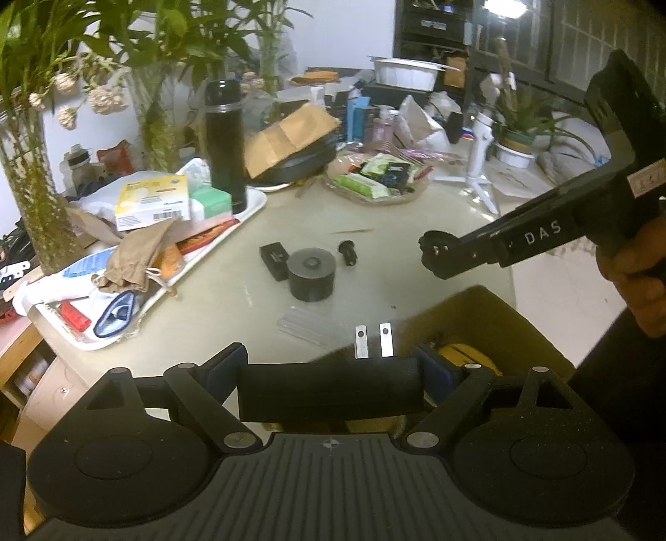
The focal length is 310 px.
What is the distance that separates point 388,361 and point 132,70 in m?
0.560

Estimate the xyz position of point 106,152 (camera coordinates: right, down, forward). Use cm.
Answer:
(-63.1, -35.3, 65.0)

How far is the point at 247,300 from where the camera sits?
14.62 inches

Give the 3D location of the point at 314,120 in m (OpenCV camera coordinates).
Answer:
(-0.031, -0.317, 0.568)

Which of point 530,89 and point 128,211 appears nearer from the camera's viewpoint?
point 128,211

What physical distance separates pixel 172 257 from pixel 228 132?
22.9 centimetres

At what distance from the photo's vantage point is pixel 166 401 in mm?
79

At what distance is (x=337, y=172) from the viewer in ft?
2.124

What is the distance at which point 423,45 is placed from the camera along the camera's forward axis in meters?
1.133

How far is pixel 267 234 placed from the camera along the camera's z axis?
19.20 inches

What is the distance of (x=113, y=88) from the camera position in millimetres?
179

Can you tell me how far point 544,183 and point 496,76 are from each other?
113.2cm

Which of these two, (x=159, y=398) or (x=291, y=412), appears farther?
(x=291, y=412)

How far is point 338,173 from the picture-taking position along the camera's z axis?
2.138ft

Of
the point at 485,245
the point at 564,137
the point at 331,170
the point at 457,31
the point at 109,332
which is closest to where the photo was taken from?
the point at 485,245

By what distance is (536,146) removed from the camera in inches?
60.40

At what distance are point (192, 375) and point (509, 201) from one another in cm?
142.4

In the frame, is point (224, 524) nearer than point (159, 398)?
Yes

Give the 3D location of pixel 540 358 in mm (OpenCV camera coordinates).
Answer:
(191, 74, 227)

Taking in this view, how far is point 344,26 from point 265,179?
1183 mm

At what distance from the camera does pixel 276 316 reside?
1.159 ft

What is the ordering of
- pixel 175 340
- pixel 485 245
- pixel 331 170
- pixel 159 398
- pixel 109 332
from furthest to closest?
pixel 331 170
pixel 175 340
pixel 109 332
pixel 485 245
pixel 159 398

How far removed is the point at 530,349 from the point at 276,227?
411mm
